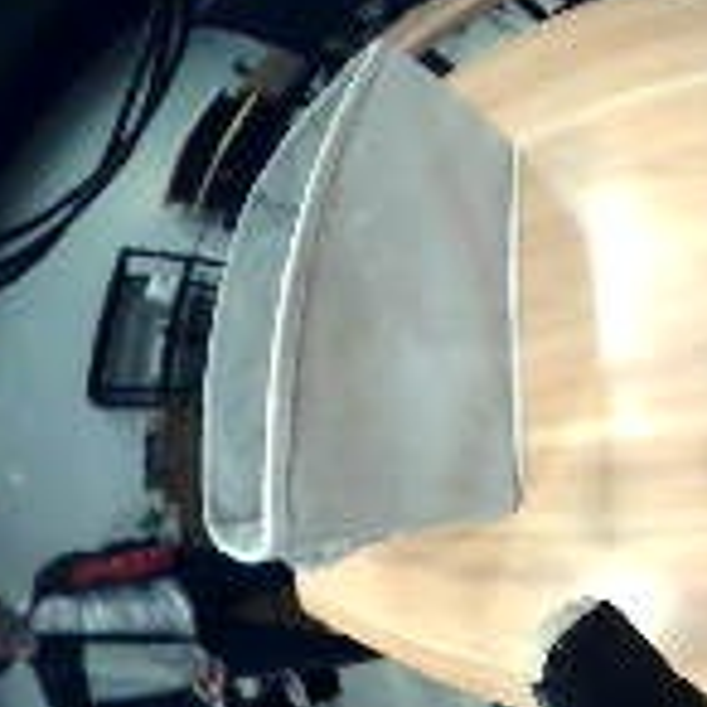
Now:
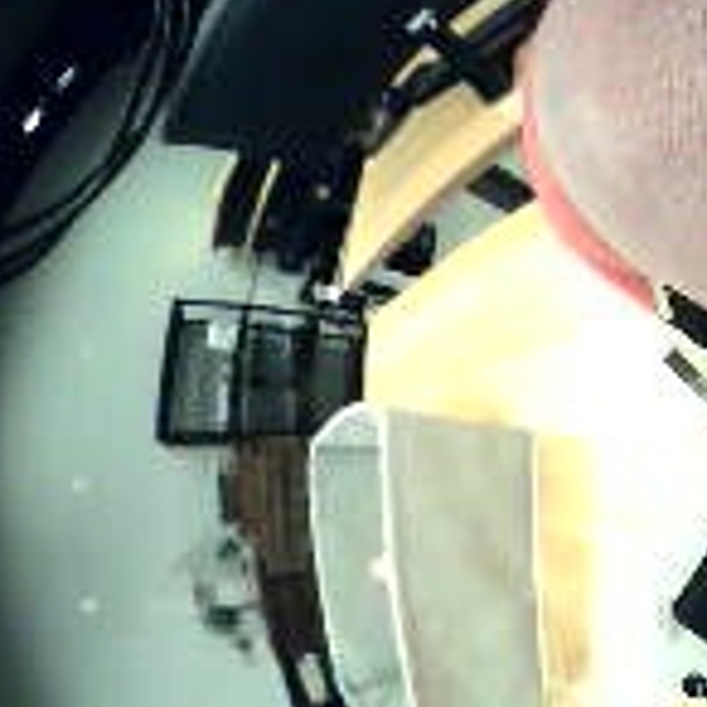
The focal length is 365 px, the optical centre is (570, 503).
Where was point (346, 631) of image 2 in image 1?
[230, 428]
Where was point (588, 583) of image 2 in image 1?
[591, 246]
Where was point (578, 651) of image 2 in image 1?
[578, 349]
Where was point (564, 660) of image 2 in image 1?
[553, 379]
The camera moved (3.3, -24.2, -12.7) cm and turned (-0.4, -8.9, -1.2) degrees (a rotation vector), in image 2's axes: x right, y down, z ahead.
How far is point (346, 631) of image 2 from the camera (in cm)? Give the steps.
In image 1: (230, 428)
Lens distortion: too large to triangulate
Depth by eye ≈ 41.4 cm
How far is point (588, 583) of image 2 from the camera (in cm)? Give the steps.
In image 1: (591, 246)
Lens distortion: too large to triangulate
Depth by eye ≈ 32.9 cm
